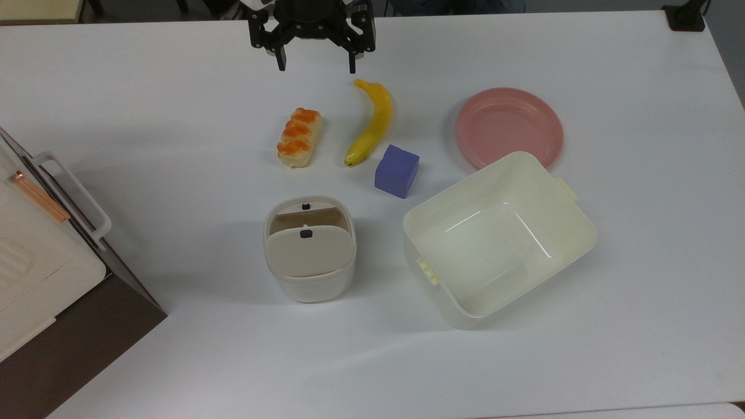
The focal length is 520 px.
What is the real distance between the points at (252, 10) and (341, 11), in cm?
10.1
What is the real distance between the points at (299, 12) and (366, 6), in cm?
8.6
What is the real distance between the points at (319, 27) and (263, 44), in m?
0.09
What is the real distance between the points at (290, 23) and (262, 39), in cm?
5.2
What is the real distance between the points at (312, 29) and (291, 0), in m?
0.07
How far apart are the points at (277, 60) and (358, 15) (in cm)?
13.0
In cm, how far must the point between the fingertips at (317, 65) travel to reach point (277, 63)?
5.2
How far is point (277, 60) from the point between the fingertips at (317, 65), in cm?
5.3
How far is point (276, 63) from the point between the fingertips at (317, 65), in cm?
5.4
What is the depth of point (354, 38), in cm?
64.3
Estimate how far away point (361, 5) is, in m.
0.59
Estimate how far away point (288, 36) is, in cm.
61.6
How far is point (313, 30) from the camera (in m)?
0.61
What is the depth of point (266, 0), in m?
0.50
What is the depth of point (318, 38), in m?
0.62
